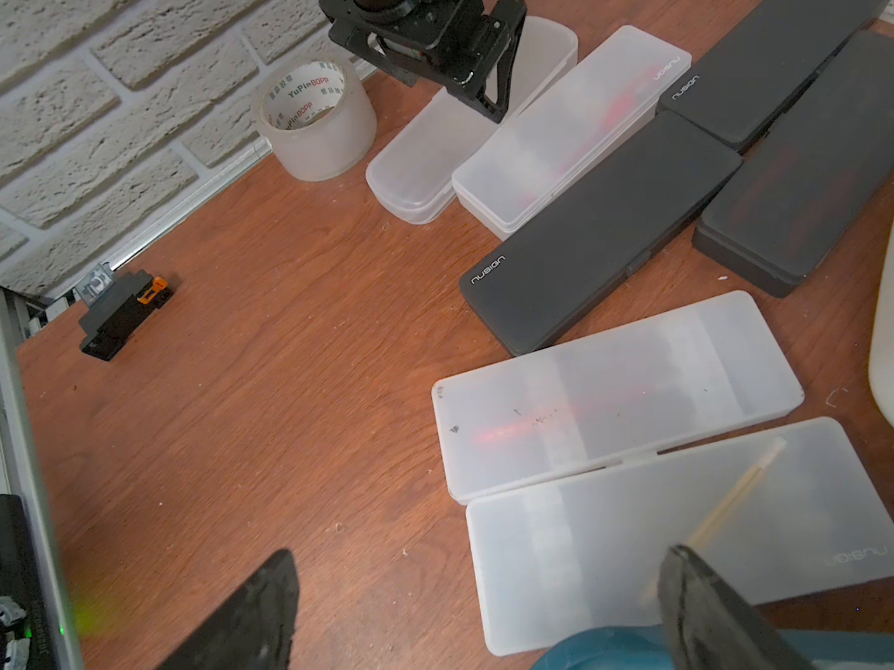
The depth at the tape roll located at [323, 147] is 37 centimetres.
From the hand's current position, the tape roll located at [323, 147] is to the left.
